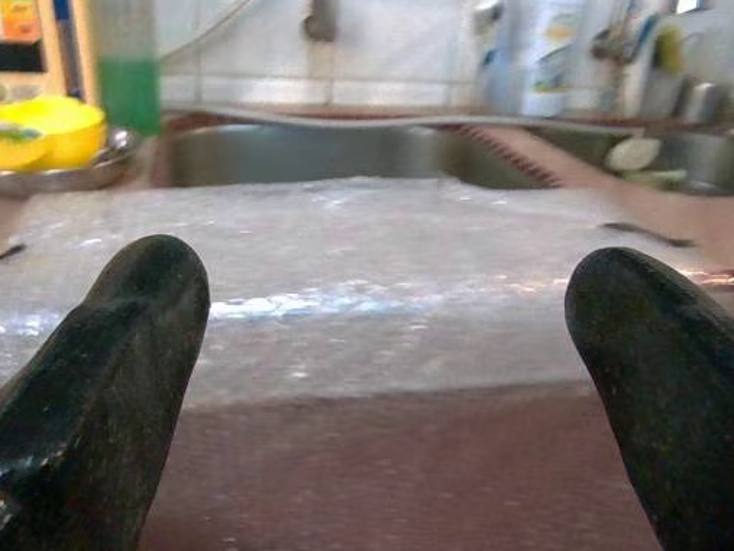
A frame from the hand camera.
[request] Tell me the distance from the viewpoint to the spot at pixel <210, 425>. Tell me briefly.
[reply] It's about 0.365 m away.
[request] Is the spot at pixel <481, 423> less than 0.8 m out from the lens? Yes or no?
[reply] yes
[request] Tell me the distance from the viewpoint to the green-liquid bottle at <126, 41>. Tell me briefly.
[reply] Depth: 0.589 m.
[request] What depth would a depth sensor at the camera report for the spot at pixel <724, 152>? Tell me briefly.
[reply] Its depth is about 0.934 m.
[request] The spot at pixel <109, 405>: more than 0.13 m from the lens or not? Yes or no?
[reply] no
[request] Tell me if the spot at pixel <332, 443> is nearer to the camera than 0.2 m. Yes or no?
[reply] no
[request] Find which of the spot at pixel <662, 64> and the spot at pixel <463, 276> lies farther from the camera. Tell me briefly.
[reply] The spot at pixel <662, 64> is more distant.
